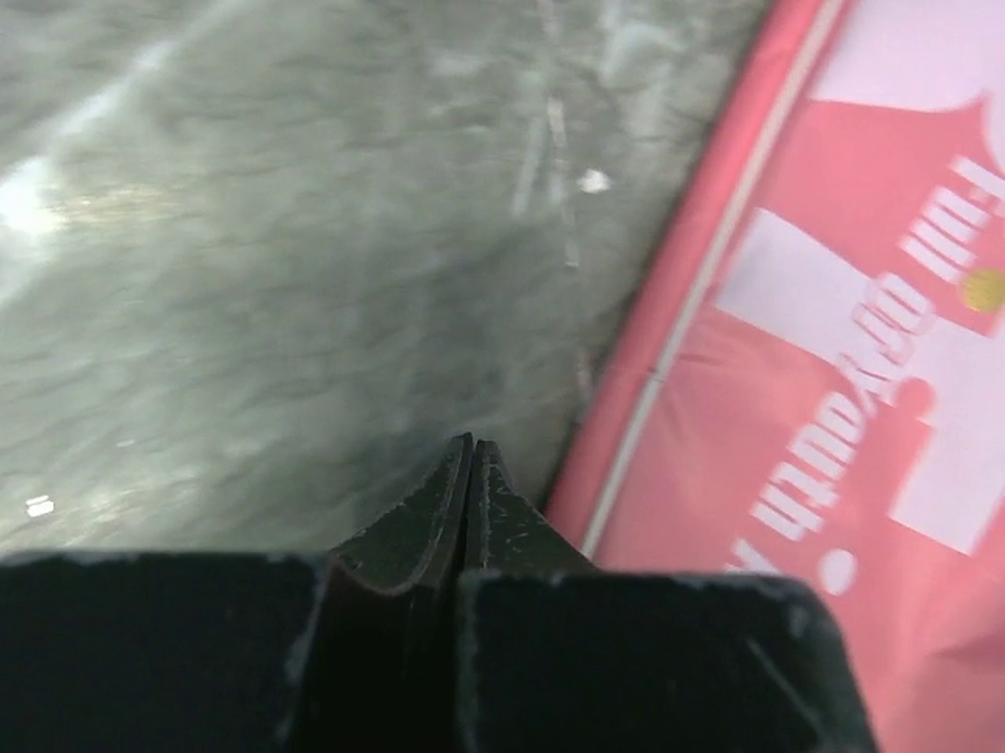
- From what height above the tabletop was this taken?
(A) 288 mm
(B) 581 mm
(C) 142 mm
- (C)
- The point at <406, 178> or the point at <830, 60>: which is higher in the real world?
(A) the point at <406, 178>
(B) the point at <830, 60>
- (B)
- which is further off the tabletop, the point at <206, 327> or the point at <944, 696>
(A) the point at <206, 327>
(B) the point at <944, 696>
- (B)
